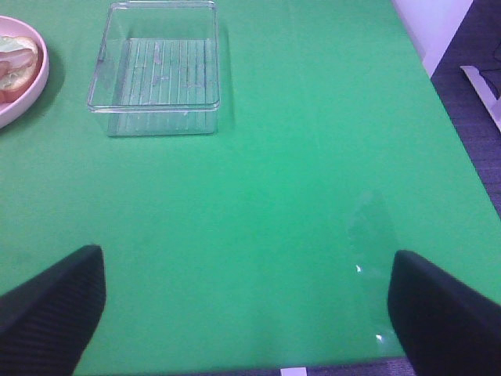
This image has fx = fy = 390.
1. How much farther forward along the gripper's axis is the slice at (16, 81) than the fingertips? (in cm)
Close to 34.7 cm.
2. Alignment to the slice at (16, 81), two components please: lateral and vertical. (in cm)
Approximately 25.0 cm left and 1.2 cm up.
